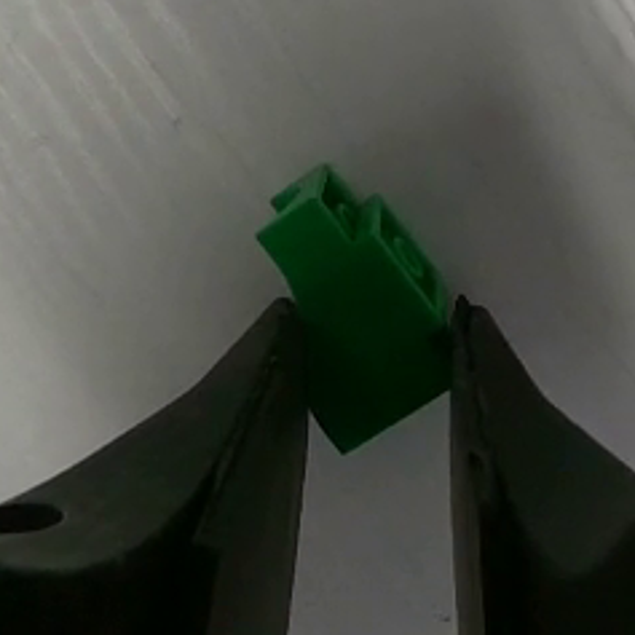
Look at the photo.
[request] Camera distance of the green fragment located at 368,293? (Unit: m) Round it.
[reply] 0.13 m.
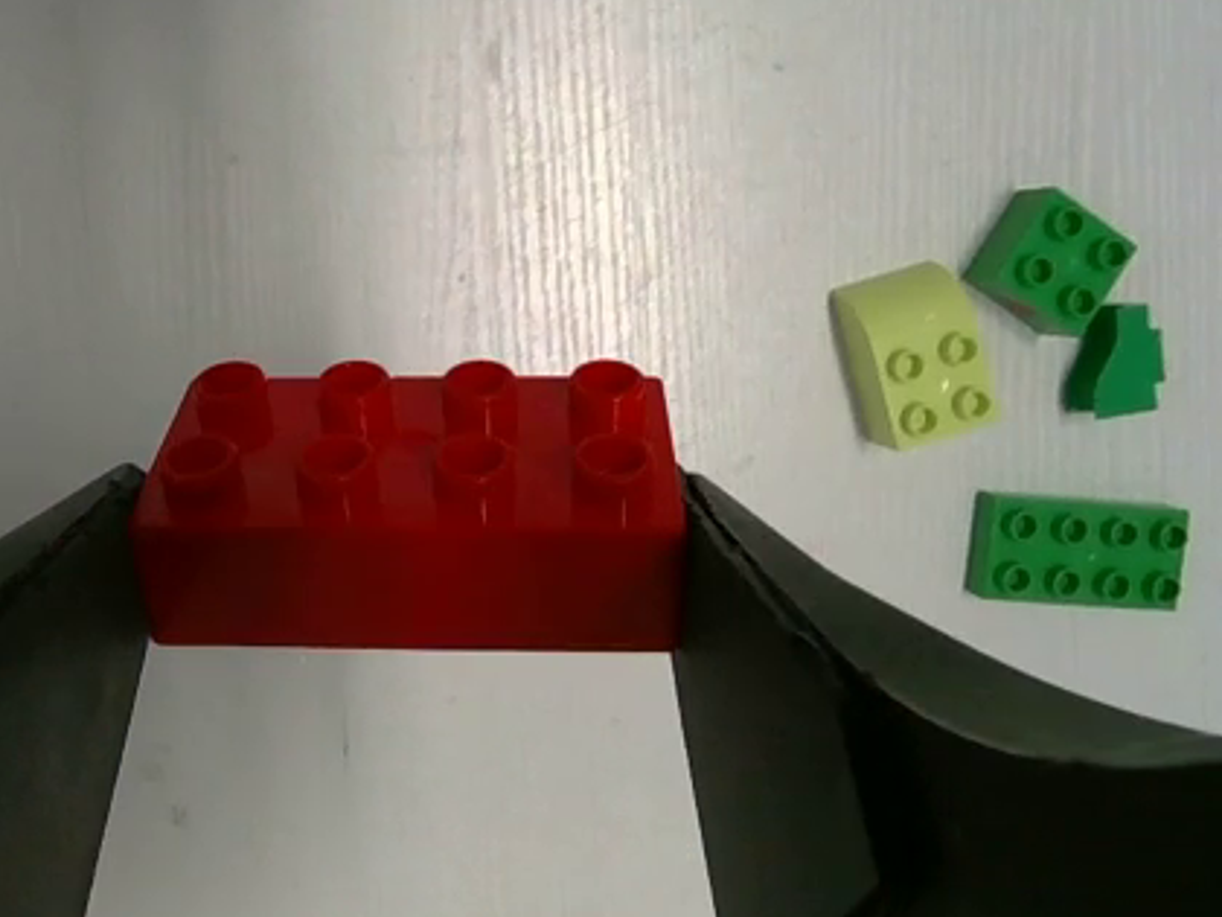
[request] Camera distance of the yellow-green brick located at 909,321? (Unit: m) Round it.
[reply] 0.32 m.
